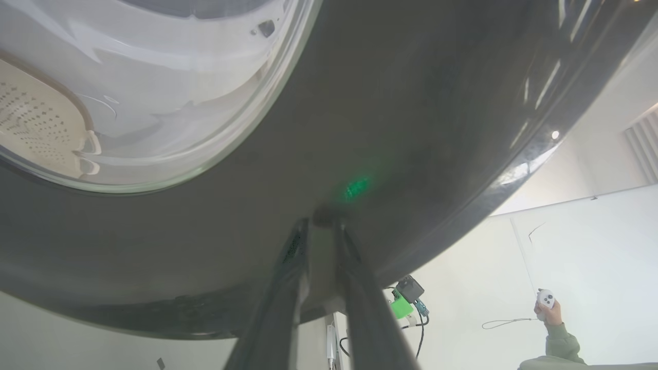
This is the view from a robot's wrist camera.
Query: Tell me the distance from the viewpoint to the surface at x=59, y=340. Measure in cm.
Result: Maybe 37.1cm.
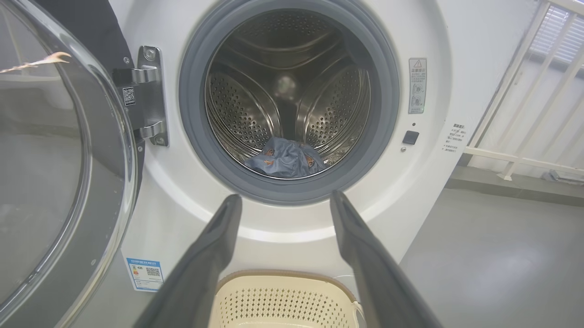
Query: Tell me the distance from the viewpoint to the metal hinge at x=153, y=91. Measure in cm.
Result: Maybe 29.1cm.
